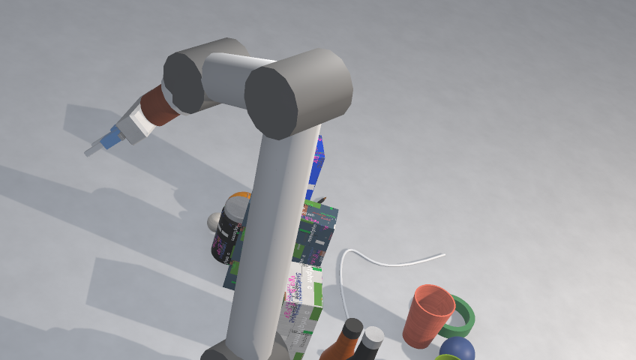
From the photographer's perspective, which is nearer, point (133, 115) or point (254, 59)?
point (254, 59)

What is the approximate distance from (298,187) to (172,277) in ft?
1.874

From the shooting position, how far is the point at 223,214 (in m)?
1.875

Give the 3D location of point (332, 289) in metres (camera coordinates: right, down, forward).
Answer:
(0.029, 0.215, 1.962)

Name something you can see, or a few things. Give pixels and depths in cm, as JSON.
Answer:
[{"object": "cup", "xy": [427, 315], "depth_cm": 183.3}]

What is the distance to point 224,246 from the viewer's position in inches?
74.82

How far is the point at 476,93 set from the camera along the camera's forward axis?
8.771 ft

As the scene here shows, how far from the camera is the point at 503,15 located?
3.066m

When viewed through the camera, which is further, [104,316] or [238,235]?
[238,235]

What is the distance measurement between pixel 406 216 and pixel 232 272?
496mm

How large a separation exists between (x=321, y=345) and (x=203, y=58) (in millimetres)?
605

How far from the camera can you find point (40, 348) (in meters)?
1.670

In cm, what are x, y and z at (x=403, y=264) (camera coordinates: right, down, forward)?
(17.7, 17.4, 206.7)

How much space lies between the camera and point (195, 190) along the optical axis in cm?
207.4

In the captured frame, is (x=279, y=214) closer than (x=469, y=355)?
Yes

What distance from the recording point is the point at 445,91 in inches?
103.88

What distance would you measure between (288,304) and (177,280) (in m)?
0.287

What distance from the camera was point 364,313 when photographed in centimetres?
193.7
